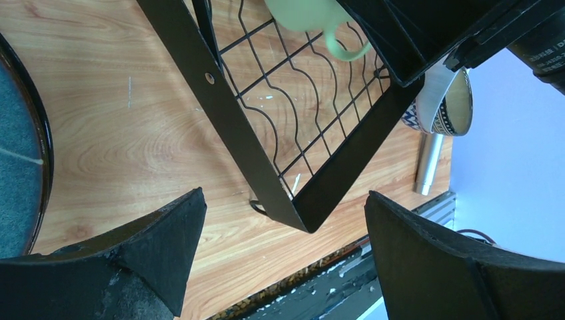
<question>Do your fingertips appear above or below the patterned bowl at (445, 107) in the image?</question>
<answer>Below.</answer>
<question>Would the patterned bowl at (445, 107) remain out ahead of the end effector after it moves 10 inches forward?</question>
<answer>No.</answer>
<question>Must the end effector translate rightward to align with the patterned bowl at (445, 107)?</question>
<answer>Yes.</answer>
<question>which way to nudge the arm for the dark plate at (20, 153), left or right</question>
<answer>Left.</answer>
